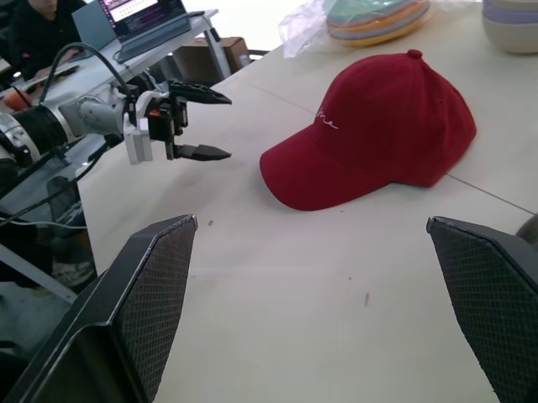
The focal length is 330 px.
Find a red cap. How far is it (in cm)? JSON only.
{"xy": [374, 138], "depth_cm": 34.7}
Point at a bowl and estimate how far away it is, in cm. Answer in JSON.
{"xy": [512, 20], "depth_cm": 41.7}
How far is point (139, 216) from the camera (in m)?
0.491
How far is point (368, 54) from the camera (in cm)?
58.9
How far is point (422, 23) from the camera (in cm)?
59.3
